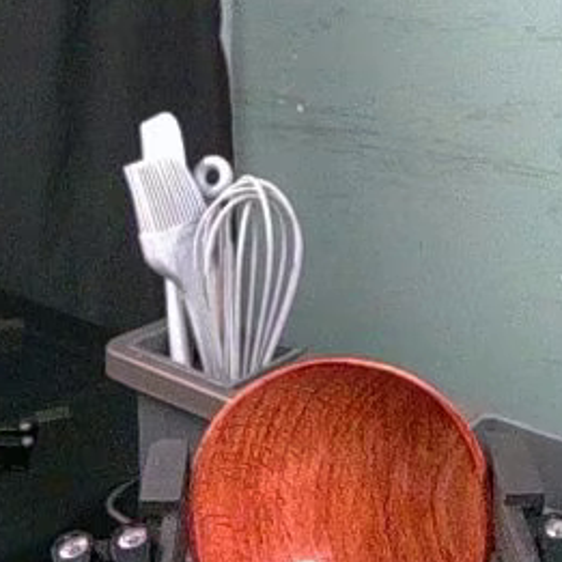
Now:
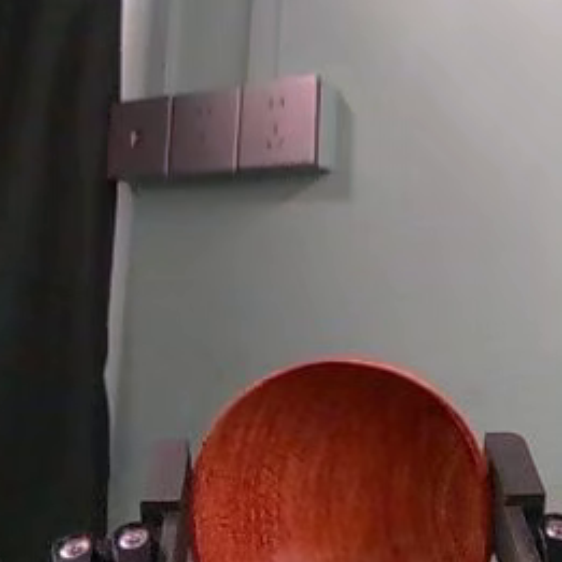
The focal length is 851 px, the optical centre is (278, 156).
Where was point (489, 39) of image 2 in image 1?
out of view
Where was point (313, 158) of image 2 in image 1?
out of view
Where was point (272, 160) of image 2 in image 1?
out of view
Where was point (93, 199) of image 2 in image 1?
out of view
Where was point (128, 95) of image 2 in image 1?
out of view
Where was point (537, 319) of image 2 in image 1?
out of view
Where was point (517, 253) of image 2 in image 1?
out of view
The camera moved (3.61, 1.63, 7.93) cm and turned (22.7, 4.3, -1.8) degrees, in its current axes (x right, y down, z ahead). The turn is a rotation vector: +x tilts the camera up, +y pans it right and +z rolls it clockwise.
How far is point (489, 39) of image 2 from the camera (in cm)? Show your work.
Match in image 1: out of view, so can't triangulate
Depth ≈ 75.3 cm
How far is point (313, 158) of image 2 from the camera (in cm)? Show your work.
Match in image 1: out of view, so can't triangulate
Depth ≈ 78.1 cm
